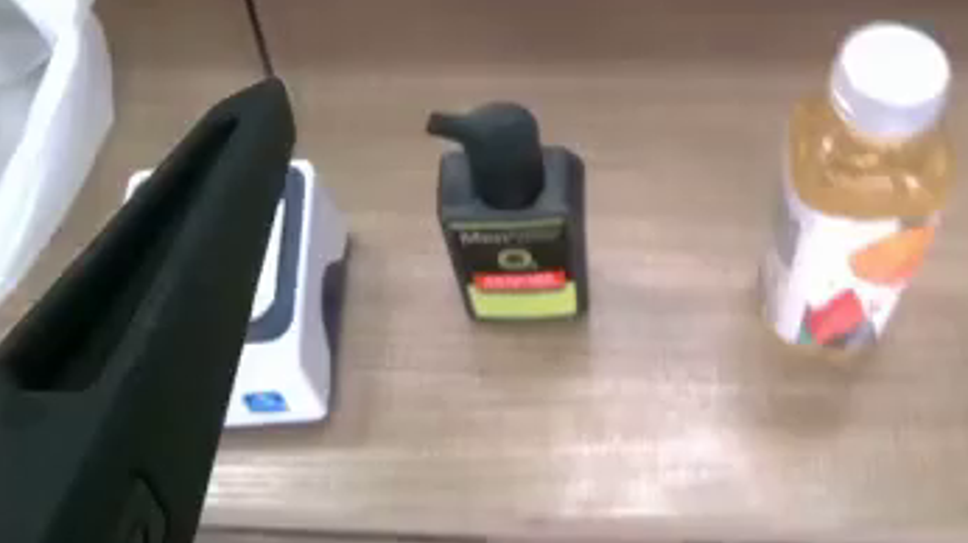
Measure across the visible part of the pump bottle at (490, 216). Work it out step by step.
True size: about 6.5 cm
Edges: (439, 224), (583, 204)
Apparent size = sqrt((583 - 439)^2 + (224 - 204)^2) = 145 px
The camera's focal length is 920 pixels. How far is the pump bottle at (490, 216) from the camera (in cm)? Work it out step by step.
Distance from the camera = focal length * true size / apparent size = 920 * 6.5 / 145 = 41.2 cm
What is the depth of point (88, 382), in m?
0.083
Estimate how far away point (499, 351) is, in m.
0.482
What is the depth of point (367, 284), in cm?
50.6
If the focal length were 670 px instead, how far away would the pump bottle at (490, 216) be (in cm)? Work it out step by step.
Distance from the camera = focal length * true size / apparent size = 670 * 6.5 / 145 = 30.0 cm
